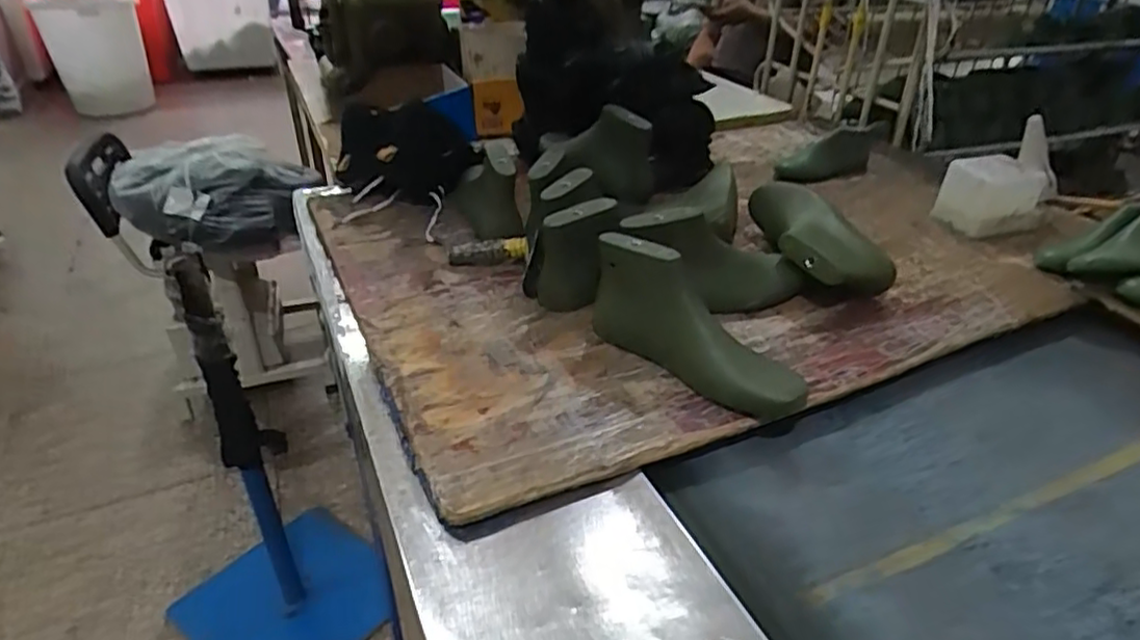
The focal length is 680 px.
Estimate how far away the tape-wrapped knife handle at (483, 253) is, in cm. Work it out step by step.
Endpoints: (448, 255), (528, 249)
Real size: about 11.6 cm
Size in pixels = sqrt((528 - 448)^2 + (255 - 249)^2) = 80 px
Depth = focal length * real size / size in pixels = 680 * 11.6 / 80 = 98.6 cm
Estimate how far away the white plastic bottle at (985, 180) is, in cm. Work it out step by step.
Endpoints: (939, 188), (1057, 187)
Real size: about 19.6 cm
Size in pixels = sqrt((1057 - 939)^2 + (188 - 187)^2) = 118 px
Depth = focal length * real size / size in pixels = 680 * 19.6 / 118 = 112.9 cm
